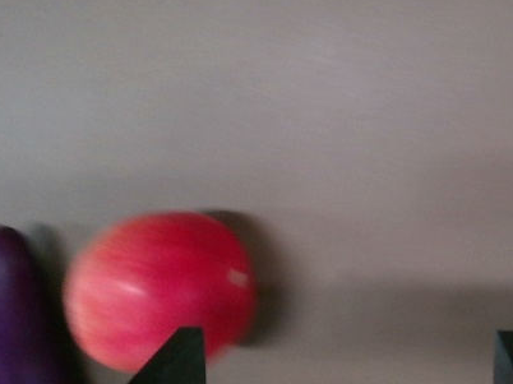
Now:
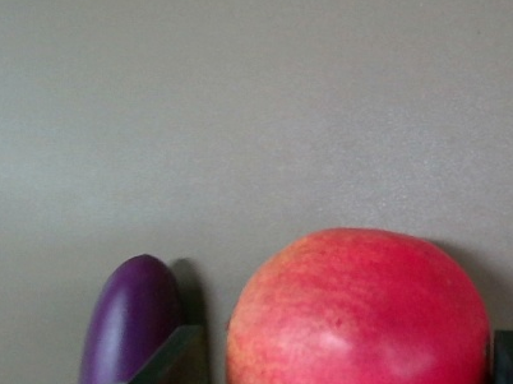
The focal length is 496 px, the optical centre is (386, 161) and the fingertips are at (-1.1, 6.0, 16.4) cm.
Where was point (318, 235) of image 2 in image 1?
[121, 225]
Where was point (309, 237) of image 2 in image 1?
[114, 227]
